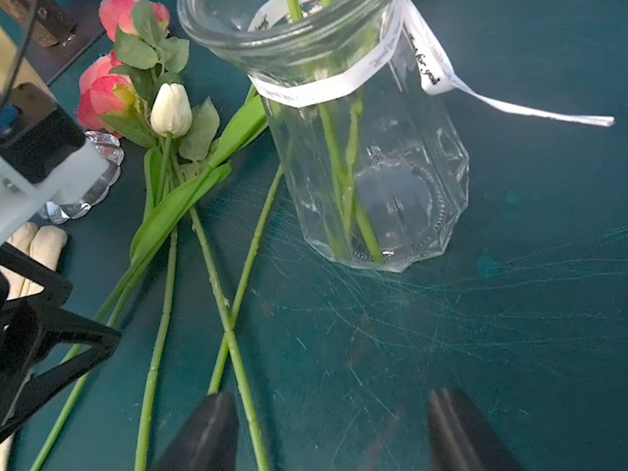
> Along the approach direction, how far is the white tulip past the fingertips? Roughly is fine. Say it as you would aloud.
Twelve inches.
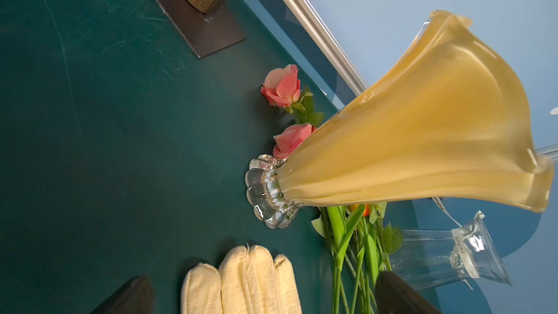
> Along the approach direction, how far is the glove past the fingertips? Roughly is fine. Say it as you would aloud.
Two inches.
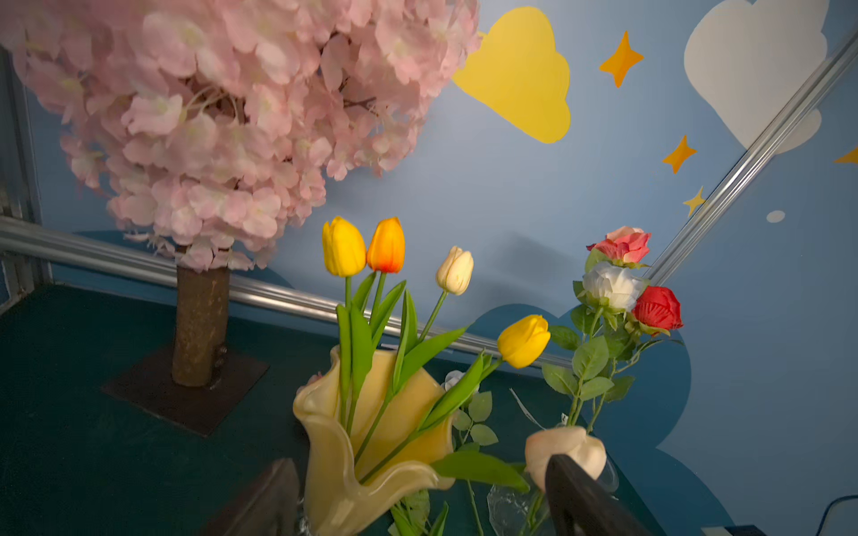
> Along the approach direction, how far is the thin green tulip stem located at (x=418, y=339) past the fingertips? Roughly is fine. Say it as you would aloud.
Seven inches.
